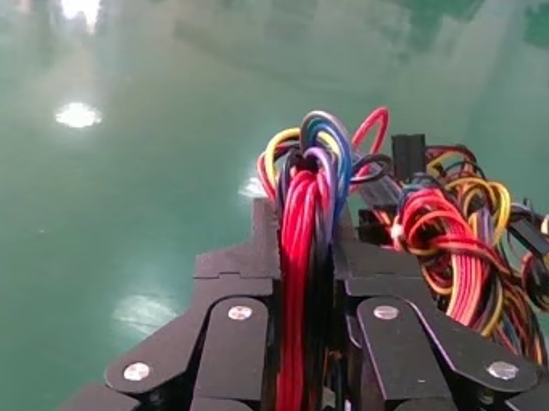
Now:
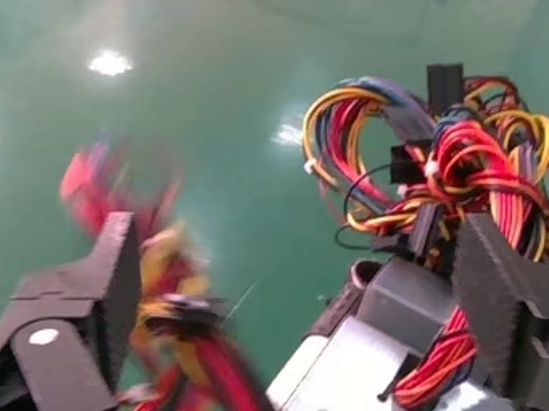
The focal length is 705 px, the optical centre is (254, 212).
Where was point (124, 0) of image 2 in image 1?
[94, 55]
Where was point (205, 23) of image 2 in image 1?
[174, 78]
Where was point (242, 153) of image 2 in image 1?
[210, 207]
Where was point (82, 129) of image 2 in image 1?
[51, 182]
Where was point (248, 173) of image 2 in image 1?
[216, 226]
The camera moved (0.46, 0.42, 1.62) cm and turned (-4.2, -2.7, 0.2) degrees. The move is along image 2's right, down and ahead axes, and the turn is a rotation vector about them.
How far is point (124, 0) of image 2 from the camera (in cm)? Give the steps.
Same point in image 1: (94, 55)
Lens distortion: small
Without the rotation = (94, 55) rotated by (4.2, 2.7, -0.2) degrees = (125, 2)
Parallax in y = 2 - 0 = 2 px, too small to triangulate
Depth ≈ 284.2 cm
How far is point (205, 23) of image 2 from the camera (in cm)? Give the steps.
Same point in image 1: (174, 78)
Lens distortion: small
Without the rotation = (174, 78) rotated by (4.2, 2.7, -0.2) degrees = (206, 25)
Parallax in y = 25 - 23 = 2 px, too small to triangulate
Depth ≈ 281.0 cm
